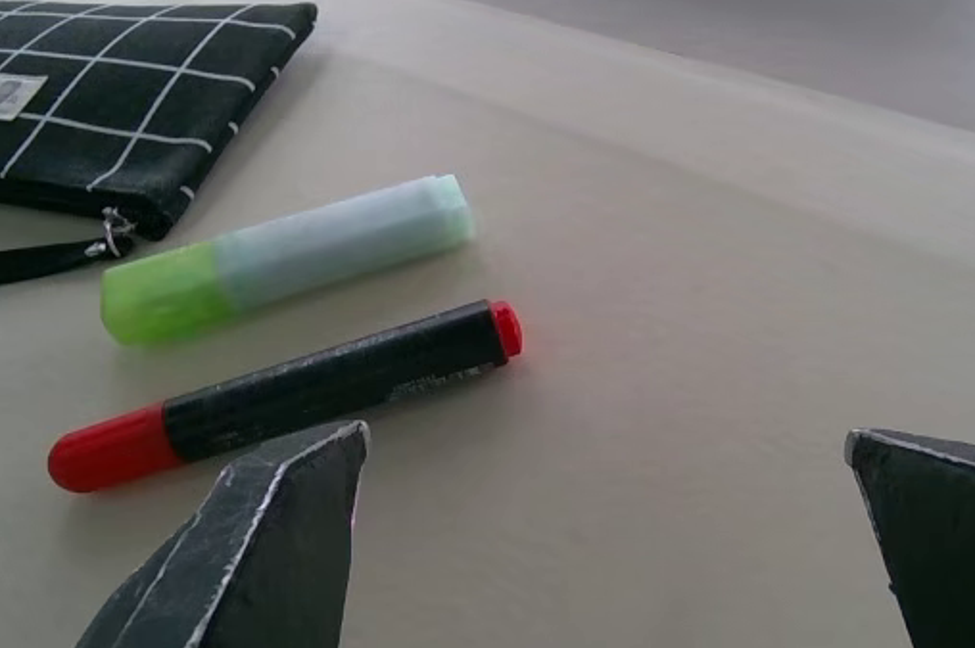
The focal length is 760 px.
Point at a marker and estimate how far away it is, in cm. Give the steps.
Position in the image: (294, 393)
Edge pixels: (51, 473), (519, 324)
Size in the image = √((519 - 51)² + (473 - 324)²) = 491 px
Actual size ≈ 11.9 cm
Depth = focal length × actual size / size in the image = 760 × 11.9 / 491 = 18.4 cm
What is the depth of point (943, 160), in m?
0.224
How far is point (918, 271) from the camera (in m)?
0.197
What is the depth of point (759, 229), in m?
0.212
